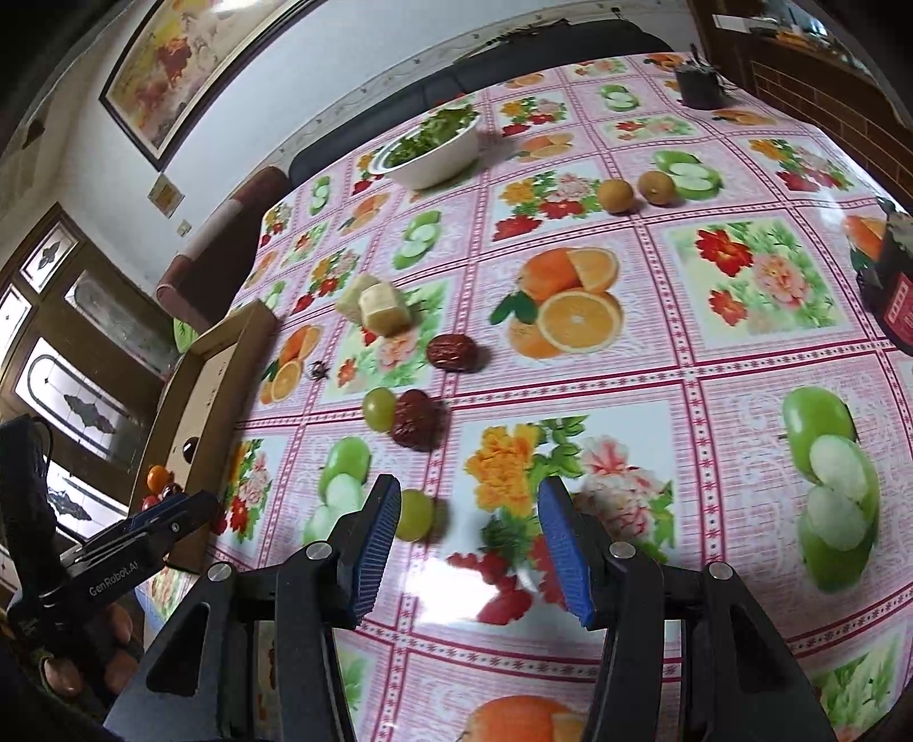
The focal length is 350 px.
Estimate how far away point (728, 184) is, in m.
0.171
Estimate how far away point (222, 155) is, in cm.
135.7
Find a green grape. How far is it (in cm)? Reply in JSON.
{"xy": [378, 403], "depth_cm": 18.7}
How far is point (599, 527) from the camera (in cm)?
8.8
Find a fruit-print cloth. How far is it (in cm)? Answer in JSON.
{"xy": [734, 289], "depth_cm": 14.1}
